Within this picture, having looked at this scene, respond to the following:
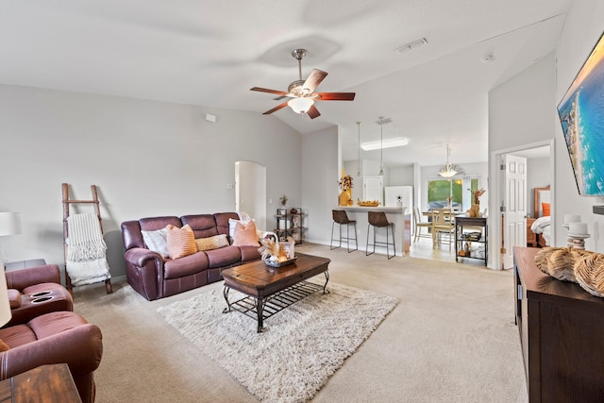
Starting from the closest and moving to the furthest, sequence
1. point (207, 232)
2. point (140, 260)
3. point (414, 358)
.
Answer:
point (414, 358)
point (140, 260)
point (207, 232)

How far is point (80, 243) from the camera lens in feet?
10.8

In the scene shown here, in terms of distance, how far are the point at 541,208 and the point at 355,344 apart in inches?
269

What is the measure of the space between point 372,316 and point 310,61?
10.4ft

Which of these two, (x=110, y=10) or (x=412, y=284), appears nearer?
(x=110, y=10)

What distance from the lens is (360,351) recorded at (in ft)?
6.84

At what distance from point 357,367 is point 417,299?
1520 mm

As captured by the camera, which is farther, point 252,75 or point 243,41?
point 252,75

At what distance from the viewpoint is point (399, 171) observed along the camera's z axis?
9.23 m

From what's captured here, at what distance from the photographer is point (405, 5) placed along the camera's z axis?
2367 mm

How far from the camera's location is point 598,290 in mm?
1084

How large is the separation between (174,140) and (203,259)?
7.24 feet

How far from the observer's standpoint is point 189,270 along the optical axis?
3393 mm

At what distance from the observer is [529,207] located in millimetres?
6484

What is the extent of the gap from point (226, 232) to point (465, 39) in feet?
14.3

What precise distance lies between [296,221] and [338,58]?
13.2 feet

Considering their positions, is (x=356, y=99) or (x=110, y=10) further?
(x=356, y=99)

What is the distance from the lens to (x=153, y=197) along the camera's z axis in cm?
421

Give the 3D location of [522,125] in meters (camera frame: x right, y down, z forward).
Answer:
(3.05, -1.06, 3.57)

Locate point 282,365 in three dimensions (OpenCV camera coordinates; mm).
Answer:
(-142, 1203, 1891)

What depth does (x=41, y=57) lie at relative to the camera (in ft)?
8.86

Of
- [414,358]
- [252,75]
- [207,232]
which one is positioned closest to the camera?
[414,358]

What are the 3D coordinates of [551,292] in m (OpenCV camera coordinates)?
(1.16, 0.42, 1.20)
